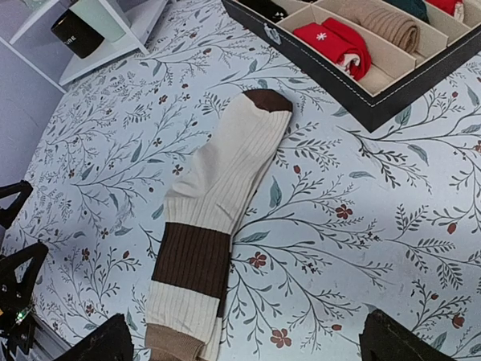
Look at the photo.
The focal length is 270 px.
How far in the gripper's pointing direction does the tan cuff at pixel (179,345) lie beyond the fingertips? That'd be 79 mm.
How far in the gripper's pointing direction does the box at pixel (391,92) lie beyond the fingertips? That'd be 160 mm.
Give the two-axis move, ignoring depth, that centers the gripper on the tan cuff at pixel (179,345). Needs 61 mm to the left and 138 mm down to point at the tan cuff at pixel (179,345).
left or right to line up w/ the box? Hmm, right.
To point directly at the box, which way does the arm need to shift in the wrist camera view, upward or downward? Move up in the image.
